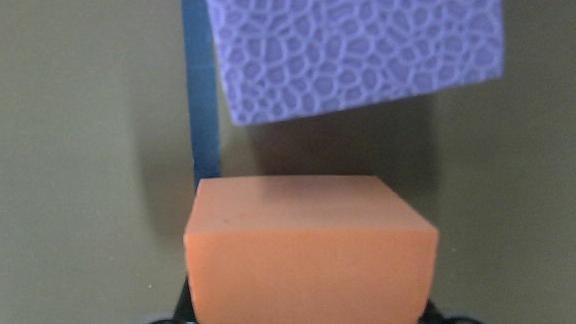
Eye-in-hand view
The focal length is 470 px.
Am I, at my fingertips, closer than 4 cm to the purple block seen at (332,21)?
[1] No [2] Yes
1
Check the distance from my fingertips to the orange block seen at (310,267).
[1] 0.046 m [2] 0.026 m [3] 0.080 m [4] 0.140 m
1
